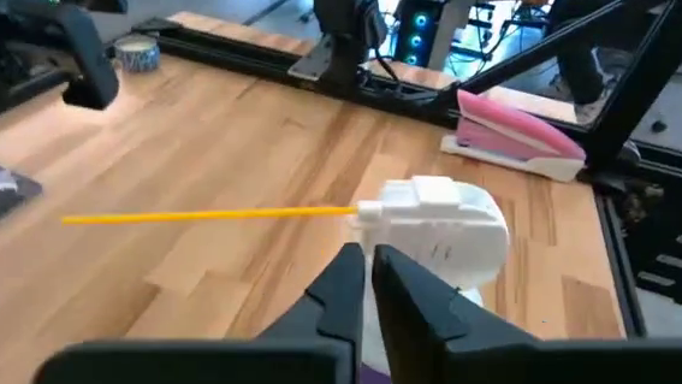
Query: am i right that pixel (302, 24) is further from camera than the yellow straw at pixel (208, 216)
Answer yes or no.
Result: Yes.
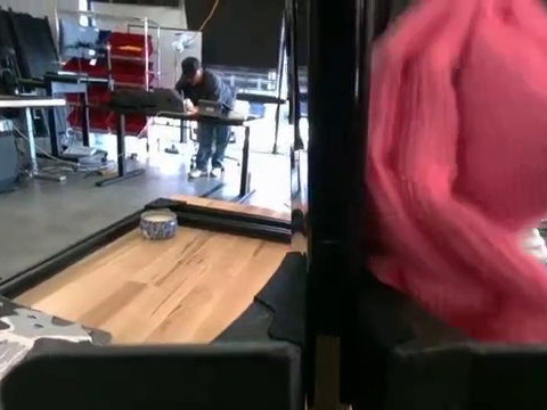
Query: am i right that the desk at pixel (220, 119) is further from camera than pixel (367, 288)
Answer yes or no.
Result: Yes.
